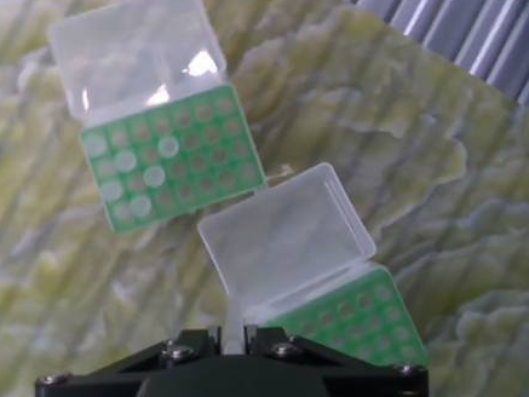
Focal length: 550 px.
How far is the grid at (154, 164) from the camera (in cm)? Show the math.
Actual size ≈ 12.1 cm
Edges: (97, 183), (250, 134)
Apparent size = √((250 − 97)² + (183 − 134)²) = 161 px
Distance from the camera = focal length × actual size ÷ apparent size = 550 × 12.1 ÷ 161 = 41.3 cm
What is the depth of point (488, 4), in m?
0.570
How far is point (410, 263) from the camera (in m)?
0.572
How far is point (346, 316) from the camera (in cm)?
43.2
